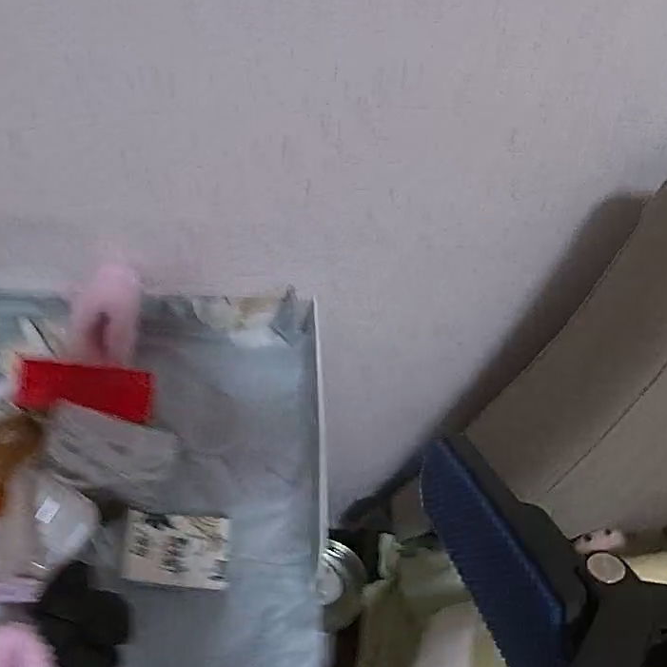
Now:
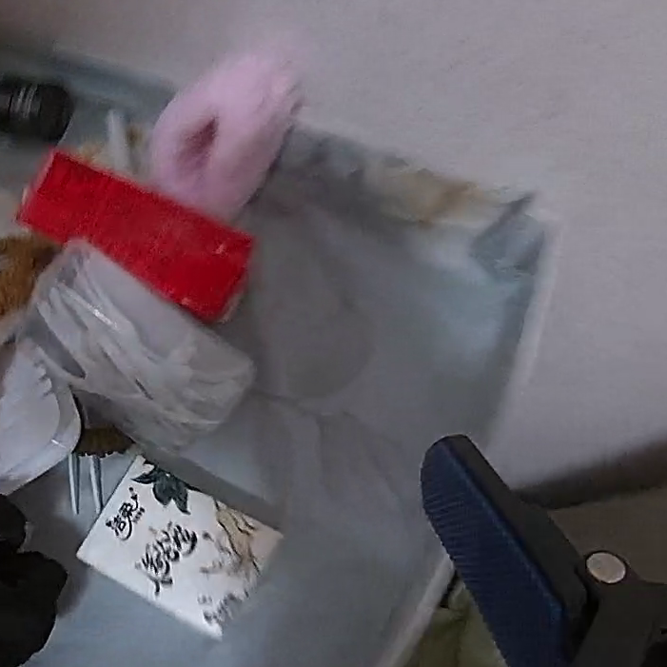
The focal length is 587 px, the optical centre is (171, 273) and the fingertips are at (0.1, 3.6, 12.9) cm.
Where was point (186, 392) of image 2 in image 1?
[145, 465]
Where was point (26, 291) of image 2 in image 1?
[36, 443]
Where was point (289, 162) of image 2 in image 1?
[149, 318]
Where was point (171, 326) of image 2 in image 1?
[126, 433]
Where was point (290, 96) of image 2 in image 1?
[139, 282]
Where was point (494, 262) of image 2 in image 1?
[287, 333]
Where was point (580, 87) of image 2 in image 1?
[296, 229]
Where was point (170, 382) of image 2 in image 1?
[135, 463]
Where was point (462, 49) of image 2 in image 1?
[228, 232]
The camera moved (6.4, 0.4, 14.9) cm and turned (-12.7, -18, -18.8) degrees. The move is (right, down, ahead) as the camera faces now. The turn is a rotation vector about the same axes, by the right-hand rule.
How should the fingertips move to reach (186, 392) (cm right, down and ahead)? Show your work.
In image 1: (145, 465)
Lens distortion: small
Corrected for the turn = (145, 465) rotated by (12.7, 18, 18.8) degrees = (288, 344)
Disparity in x = 288 - 186 = 102 px
Pixels from centre = 288 - 171 = 117 px
Depth = (focal length × move right - pixels from centre × move ahead) / disparity = (587 × 6.4 - 117 × 14.9) / 102 = (3756.8 - 1743.3) / 102 = 2013.5 / 102 = 19.7 cm
Right of the camera = (x - centre x) × depth / focal length = (186 - 171) × 19.7 / 587 = 0.5 cm
Down from the camera = (y - centre y) × depth / focal length = (392 - 273) × 19.7 / 587 = 4.0 cm
Offset = (right, down, depth) - fingertips = (0.5, 4.0, 19.7) - (0.1, 3.6, 12.9) = (0.4, 0.4, 6.8) cm
Between the fingers? no
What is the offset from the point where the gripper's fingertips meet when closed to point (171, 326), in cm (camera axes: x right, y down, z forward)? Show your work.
In image 1: (126, 433)
Lens distortion: small
Corrected for the turn = (126, 433) rotated by (12.7, 18, 18.8) degrees = (281, 309)
Disparity in x = 281 - 171 = 110 px
Pixels from centre = 281 - 171 = 110 px
Depth = (focal length × move right - pixels from centre × move ahead) / disparity = (587 × 6.4 - 110 × 14.9) / 110 = (3756.8 - 1639) / 110 = 2117.8 / 110 = 19.3 cm
Right of the camera = (x - centre x) × depth / focal length = (171 - 171) × 19.3 / 587 = 0.0 cm
Down from the camera = (y - centre y) × depth / focal length = (326 - 273) × 19.3 / 587 = 1.7 cm
Offset = (right, down, depth) - fingertips = (0.0, 1.7, 19.3) - (0.1, 3.6, 12.9) = (-0.1, -1.9, 6.4) cm
Between the fingers? no
